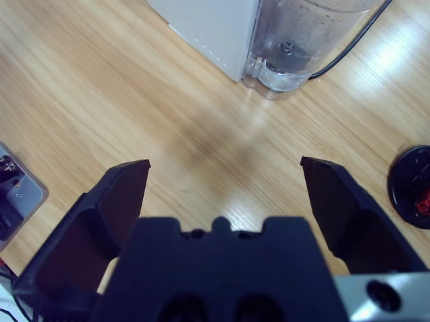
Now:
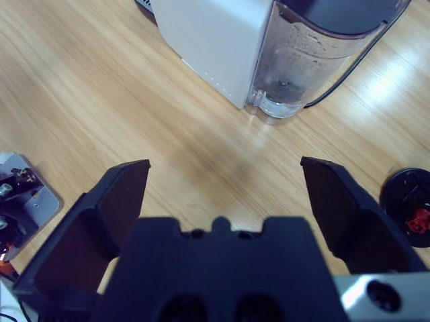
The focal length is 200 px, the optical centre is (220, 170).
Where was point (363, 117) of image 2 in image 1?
[373, 89]
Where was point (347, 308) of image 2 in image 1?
on the gripper
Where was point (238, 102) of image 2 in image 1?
[234, 74]
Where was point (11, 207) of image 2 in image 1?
out of view
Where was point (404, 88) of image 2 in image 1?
[417, 57]
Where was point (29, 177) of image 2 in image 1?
[7, 165]
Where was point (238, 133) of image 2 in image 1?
[235, 110]
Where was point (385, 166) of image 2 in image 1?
[395, 144]
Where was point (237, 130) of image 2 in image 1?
[234, 107]
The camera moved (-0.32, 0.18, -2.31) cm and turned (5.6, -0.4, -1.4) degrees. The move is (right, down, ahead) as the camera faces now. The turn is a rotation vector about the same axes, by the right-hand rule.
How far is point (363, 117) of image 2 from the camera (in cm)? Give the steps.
Match in image 1: (373, 89)
Lens distortion: small
Corrected for the turn = (373, 89) rotated by (-5.6, 0.4, 1.4) degrees = (372, 114)
Disparity in x = 372 - 363 = 9 px, too small to triangulate
Depth ≈ 30.0 cm
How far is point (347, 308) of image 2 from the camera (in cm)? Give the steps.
Match in image 1: it moves with the camera, so can't triangulate
Depth ≈ 4.2 cm
